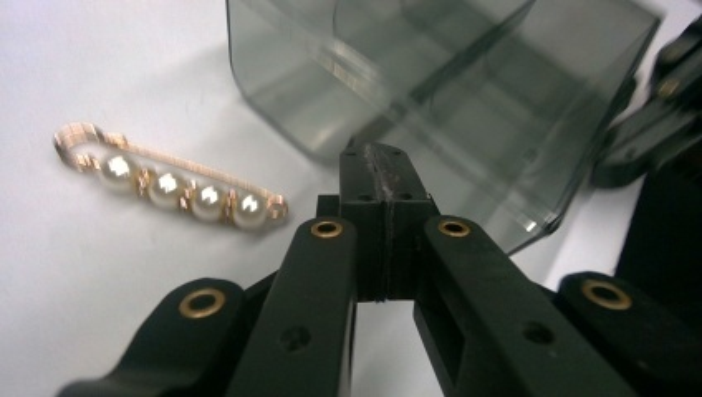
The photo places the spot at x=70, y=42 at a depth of 141 millimetres.
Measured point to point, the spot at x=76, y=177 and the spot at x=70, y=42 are 66 millimetres apart.
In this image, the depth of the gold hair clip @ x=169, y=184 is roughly 111 millimetres.
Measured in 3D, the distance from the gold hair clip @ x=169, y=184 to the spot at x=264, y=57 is 53 millimetres.
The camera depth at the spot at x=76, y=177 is 114 millimetres.
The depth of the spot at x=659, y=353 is 49 millimetres.
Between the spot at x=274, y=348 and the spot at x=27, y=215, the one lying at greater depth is the spot at x=27, y=215.
